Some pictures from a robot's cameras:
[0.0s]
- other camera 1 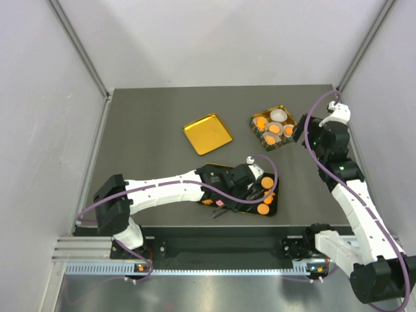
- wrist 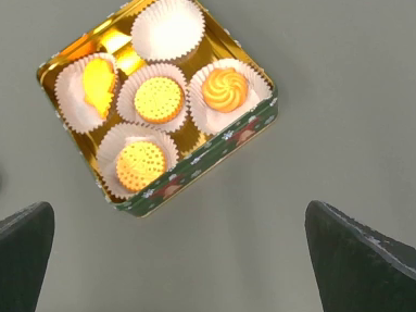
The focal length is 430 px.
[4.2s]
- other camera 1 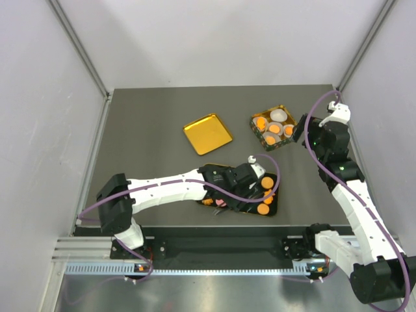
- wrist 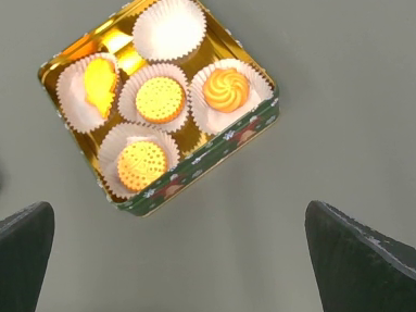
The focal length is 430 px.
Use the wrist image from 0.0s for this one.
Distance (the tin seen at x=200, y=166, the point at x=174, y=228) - 61 mm
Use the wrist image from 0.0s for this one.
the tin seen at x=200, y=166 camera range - 378 mm
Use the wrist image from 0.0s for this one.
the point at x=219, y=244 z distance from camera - 373 mm
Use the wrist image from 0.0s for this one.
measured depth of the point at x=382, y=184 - 363 mm
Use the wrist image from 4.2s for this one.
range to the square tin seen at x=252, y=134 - 385 mm
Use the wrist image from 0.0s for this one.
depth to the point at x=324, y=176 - 374 mm
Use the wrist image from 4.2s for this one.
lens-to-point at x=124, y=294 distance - 375 mm
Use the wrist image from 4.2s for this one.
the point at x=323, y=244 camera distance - 133 mm
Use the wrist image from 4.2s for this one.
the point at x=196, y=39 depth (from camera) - 404 mm
